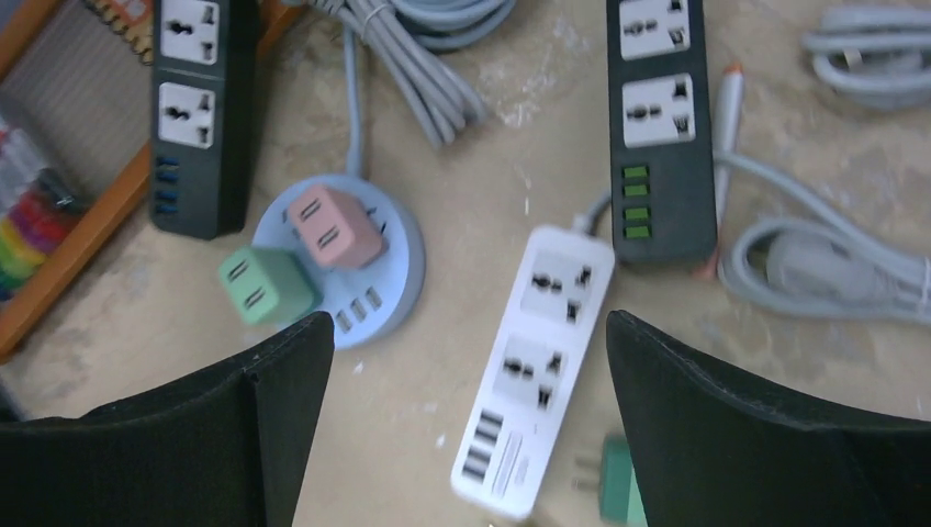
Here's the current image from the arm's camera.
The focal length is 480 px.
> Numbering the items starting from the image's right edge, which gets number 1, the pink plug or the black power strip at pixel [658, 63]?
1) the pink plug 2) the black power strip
2
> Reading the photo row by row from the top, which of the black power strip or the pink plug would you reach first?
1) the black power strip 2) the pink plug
1
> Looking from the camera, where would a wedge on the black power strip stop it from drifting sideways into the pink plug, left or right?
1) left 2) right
1
